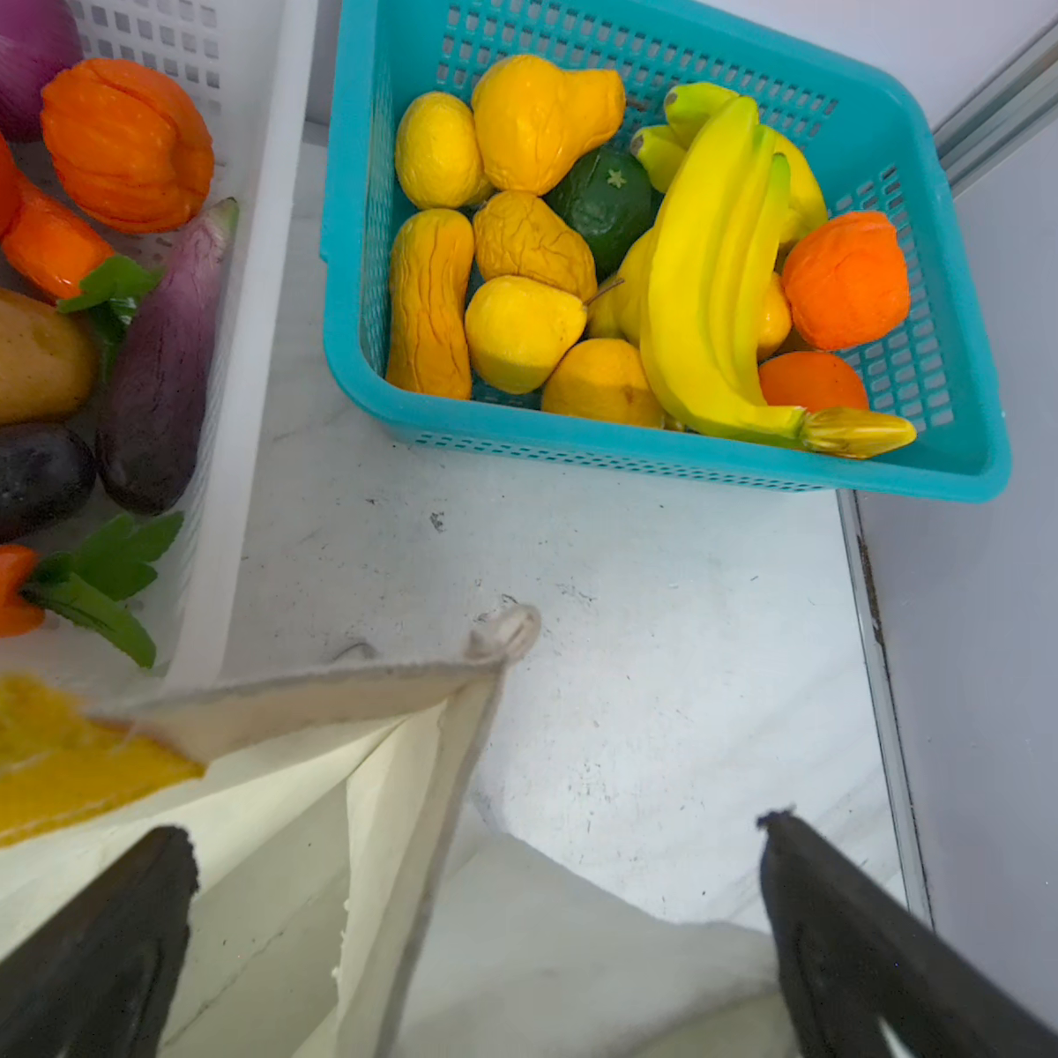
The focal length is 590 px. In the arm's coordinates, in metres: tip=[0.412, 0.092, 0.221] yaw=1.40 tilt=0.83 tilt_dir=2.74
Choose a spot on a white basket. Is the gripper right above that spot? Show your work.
White basket: at (233, 49)
Spot straight below the gripper: (357, 770)
Gap right in the picture ~ -0.087 m
Gap up in the picture ~ 0.327 m
Picture right, in the arm's axes = (cos(yaw), sin(yaw)) = (cos(1.40), sin(1.40)) = (0.170, 0.985)
Picture up, in the arm's axes = (-sin(yaw), cos(yaw)) = (-0.985, 0.170)
Move = gap right * picture right + gap up * picture up = -0.087 * (0.170, 0.985) + 0.327 * (-0.985, 0.170) = (-0.337, -0.030) m
Goal = tip + move = (0.412, 0.092) + (-0.337, -0.030) = (0.075, 0.062) m
Length of the move = sqrt((-0.337)**2 + (-0.030)**2) = 0.338 m
Lined up (within 0.02 m)? 0.338 >= 0.02, so no
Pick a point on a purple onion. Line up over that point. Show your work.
Purple onion: at (3, 46)
Spot straight below the gripper: (357, 770)
Gap right in the picture ~ -0.172 m
Gap up in the picture ~ 0.277 m
Picture right, in the arm's axes = (cos(yaw), sin(yaw)) = (cos(1.40), sin(1.40)) = (0.170, 0.985)
Picture up, in the arm's axes = (-sin(yaw), cos(yaw)) = (-0.985, 0.170)
Move = gap right * picture right + gap up * picture up = -0.172 * (0.170, 0.985) + 0.277 * (-0.985, 0.170) = (-0.302, -0.122) m
Goal = tip + move = (0.412, 0.092) + (-0.302, -0.122) = (0.110, -0.030) m
Length of the move = sqrt((-0.302)**2 + (-0.122)**2) = 0.326 m
Already lined up (within 0.02 m)? 0.326 >= 0.02, so no
